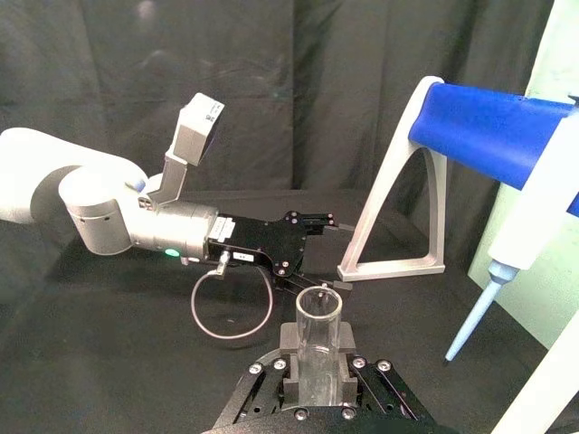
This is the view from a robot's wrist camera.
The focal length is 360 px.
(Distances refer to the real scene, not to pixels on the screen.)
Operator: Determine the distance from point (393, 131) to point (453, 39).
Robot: 211 millimetres
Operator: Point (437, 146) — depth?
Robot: 383 millimetres
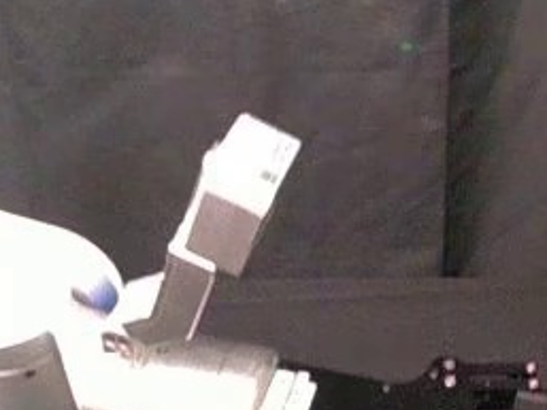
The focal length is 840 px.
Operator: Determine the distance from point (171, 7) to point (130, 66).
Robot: 64 millimetres
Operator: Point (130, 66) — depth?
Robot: 779 millimetres
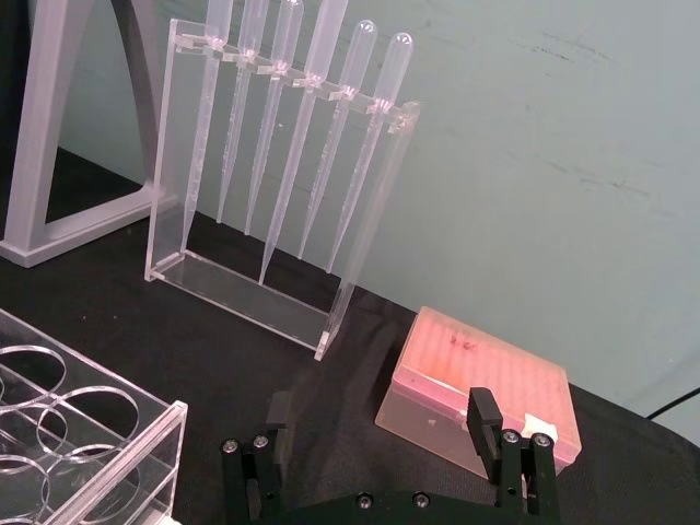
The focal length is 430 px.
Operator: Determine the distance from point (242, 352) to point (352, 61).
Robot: 205 millimetres
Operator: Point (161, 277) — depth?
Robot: 341 millimetres
